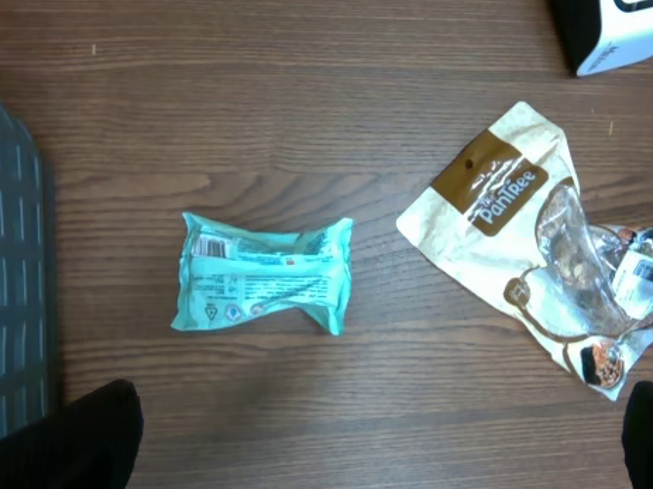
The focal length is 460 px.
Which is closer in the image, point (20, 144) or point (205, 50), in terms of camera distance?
point (20, 144)

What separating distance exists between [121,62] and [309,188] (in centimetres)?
17.1

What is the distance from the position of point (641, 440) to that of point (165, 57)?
387mm

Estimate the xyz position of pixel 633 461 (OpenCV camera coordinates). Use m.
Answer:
(0.058, 0.041, 0.079)

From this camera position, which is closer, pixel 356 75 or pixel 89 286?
pixel 89 286

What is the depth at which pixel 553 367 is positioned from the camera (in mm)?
363

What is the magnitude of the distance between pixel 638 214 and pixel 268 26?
355 mm

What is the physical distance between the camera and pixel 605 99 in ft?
1.260

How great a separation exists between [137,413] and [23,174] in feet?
0.846

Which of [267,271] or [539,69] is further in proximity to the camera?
[539,69]

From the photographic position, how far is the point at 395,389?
0.356 meters

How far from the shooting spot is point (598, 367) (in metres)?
0.364

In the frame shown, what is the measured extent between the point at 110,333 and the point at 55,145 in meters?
0.144

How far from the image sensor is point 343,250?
330mm

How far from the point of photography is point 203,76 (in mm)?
368

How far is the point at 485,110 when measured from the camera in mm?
377

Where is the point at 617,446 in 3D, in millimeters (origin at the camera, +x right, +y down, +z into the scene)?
(57, 40, 83)

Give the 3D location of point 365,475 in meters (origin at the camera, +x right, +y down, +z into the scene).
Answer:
(0.031, 0.178, 0.350)

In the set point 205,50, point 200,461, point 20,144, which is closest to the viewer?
point 20,144

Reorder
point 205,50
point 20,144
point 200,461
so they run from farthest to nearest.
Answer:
1. point 205,50
2. point 200,461
3. point 20,144

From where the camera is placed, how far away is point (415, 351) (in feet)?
1.177

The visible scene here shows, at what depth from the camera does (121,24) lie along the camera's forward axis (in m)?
0.368

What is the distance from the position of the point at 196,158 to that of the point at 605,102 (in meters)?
0.354
